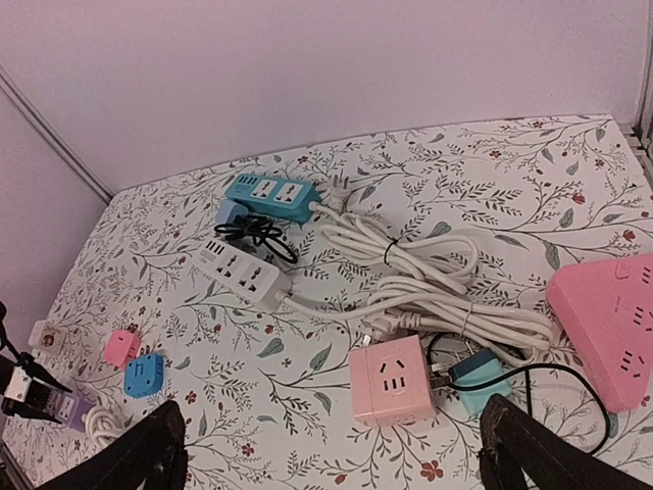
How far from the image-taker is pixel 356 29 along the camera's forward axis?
0.393m

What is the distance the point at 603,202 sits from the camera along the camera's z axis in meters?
0.307

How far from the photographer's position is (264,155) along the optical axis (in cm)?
61.2

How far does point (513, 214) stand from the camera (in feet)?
1.145

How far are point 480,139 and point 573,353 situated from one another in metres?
0.309

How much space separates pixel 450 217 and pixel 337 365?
0.671 ft

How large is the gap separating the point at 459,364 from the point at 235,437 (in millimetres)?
235

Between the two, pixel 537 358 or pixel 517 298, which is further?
pixel 517 298

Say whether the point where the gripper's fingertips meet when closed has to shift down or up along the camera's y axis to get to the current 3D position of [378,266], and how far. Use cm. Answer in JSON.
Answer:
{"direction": "up", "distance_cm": 2.7}

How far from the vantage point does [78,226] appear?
0.769 metres

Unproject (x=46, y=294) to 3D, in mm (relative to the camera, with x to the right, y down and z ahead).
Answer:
(-706, 128, 670)

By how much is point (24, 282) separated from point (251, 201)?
652mm

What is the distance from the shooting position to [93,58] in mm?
482

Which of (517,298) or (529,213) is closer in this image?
(517,298)

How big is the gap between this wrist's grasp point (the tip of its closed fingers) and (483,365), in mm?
203

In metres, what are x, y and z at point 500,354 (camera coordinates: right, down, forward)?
(0.146, 0.094, 0.261)

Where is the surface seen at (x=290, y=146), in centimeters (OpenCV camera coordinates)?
(-6.6, -16.9, 59.2)

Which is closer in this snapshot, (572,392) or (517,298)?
(572,392)

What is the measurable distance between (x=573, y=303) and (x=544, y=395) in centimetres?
8.1

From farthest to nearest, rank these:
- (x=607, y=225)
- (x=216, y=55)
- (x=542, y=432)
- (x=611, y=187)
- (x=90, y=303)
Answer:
1. (x=90, y=303)
2. (x=216, y=55)
3. (x=611, y=187)
4. (x=607, y=225)
5. (x=542, y=432)

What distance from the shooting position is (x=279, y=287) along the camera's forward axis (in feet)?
1.277

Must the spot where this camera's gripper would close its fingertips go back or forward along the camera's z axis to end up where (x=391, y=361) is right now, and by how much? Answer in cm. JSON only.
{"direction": "forward", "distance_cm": 15.8}

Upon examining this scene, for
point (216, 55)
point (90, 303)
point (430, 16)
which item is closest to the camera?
point (430, 16)

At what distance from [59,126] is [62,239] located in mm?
290

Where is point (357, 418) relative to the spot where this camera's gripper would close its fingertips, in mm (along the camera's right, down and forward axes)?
(21, 76, 143)

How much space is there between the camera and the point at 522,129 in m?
0.417

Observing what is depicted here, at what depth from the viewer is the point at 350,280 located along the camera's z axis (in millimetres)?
383
